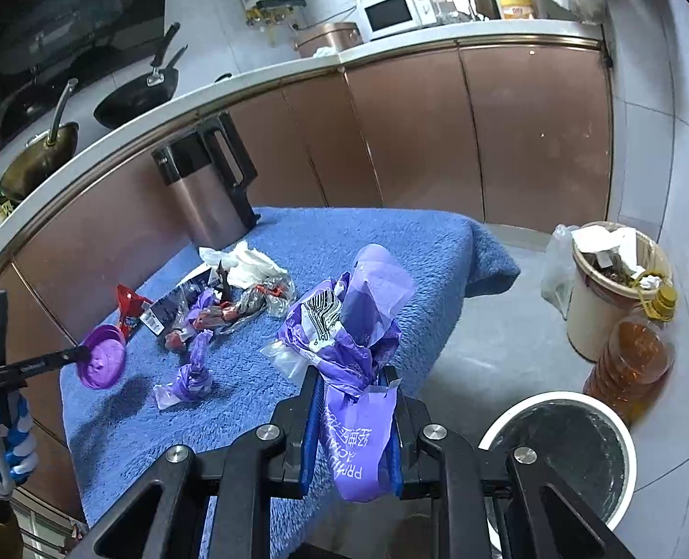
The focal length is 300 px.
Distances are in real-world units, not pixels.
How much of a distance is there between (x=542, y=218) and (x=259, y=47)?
1535mm

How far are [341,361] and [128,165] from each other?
696mm

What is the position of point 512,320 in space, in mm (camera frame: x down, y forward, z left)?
(112, 757, -481)

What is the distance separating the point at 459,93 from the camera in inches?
29.76

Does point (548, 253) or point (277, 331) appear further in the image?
point (548, 253)

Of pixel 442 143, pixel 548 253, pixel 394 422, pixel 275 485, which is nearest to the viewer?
pixel 275 485

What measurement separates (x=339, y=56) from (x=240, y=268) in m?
0.96

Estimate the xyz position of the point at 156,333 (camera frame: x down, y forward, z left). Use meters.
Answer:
(0.066, 0.326, 0.241)

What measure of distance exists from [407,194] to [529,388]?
0.84m

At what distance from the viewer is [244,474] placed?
0.06 metres

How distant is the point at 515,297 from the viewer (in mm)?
817

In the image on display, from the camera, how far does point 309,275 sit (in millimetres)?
370

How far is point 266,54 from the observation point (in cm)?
121.6

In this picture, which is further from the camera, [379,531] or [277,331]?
[379,531]

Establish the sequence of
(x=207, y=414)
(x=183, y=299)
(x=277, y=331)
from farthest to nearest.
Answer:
(x=183, y=299)
(x=277, y=331)
(x=207, y=414)

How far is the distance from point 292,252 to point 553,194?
844 millimetres

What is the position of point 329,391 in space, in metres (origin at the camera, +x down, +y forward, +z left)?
(0.041, 0.104, 0.006)

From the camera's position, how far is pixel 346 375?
0.343ft

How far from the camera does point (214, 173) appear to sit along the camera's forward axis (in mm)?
491

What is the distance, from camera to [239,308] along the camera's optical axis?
33.4cm

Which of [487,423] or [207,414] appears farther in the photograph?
[487,423]

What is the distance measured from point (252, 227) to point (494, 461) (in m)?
0.58

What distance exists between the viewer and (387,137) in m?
1.02
